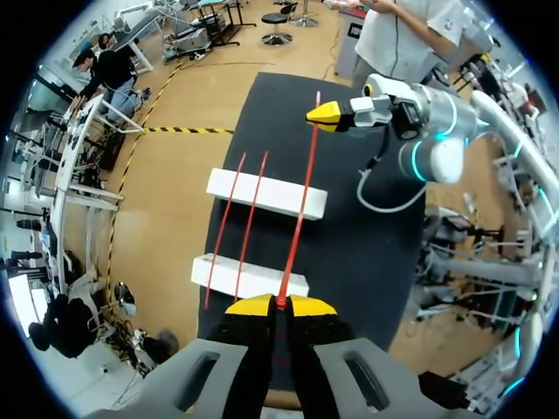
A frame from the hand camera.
Is pixel [199, 223] less than 67 cm from the camera? Reply YES or NO.
NO
Is pixel [387, 322] less than 30 cm from the camera? Reply YES or NO.
NO
Is pixel [421, 332] less than 50 cm from the camera? Reply YES or NO.
NO
Is pixel [277, 273] less than 30 cm from the camera? Reply YES or NO.
NO
